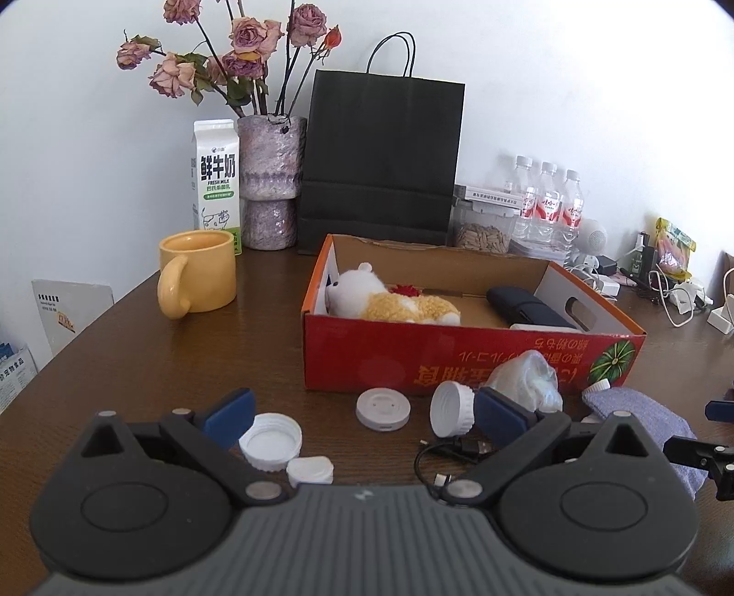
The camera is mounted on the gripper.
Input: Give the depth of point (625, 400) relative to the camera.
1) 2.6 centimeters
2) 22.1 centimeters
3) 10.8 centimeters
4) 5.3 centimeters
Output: 2) 22.1 centimeters
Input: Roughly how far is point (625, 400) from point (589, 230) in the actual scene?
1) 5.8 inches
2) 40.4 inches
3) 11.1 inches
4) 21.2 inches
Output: 4) 21.2 inches
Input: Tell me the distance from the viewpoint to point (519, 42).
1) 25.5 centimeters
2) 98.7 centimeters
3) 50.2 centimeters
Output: 3) 50.2 centimeters
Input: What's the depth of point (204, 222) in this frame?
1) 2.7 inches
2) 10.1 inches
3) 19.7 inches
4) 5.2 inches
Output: 3) 19.7 inches
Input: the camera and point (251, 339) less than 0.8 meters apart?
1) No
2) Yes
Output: 2) Yes
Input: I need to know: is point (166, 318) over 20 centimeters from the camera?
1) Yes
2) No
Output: 1) Yes
